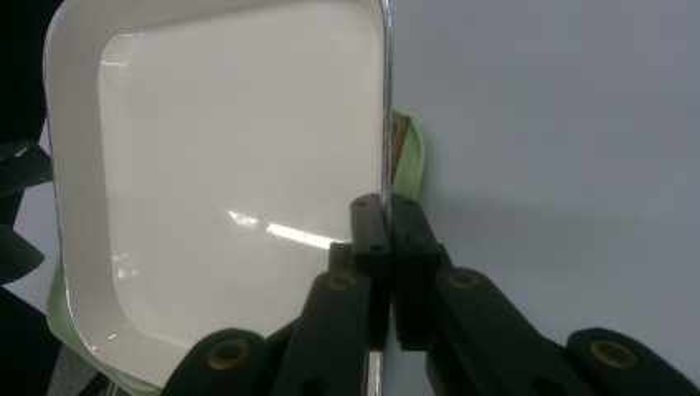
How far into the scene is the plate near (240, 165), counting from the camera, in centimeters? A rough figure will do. 15cm
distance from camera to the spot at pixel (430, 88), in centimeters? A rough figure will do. 23cm
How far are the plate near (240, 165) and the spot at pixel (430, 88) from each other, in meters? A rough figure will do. 0.14m
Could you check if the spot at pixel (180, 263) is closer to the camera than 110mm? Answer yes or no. no
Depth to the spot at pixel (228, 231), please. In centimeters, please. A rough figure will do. 15cm
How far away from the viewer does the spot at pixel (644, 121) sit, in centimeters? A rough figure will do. 17cm
